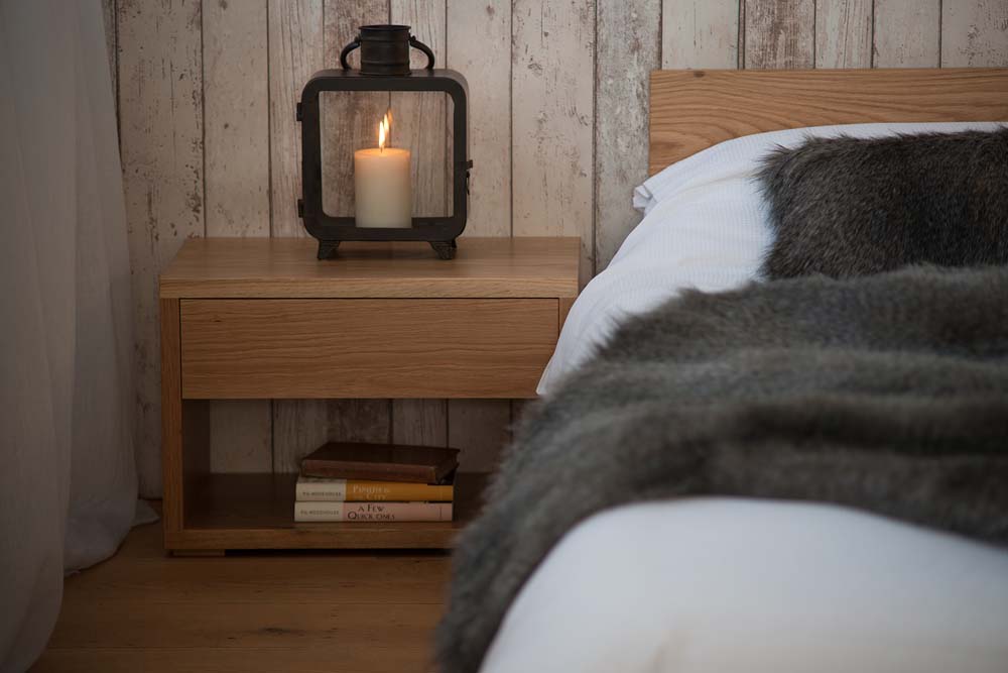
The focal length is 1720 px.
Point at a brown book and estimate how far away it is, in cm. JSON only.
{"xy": [380, 462], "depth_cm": 232.6}
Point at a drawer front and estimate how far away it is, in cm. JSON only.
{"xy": [365, 347], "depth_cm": 220.9}
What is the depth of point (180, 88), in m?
2.428
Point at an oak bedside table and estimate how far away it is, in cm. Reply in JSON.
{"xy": [339, 356], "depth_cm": 221.0}
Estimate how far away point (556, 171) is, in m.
2.465
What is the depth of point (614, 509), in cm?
138.4
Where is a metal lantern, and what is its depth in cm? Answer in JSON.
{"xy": [382, 80], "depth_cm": 226.6}
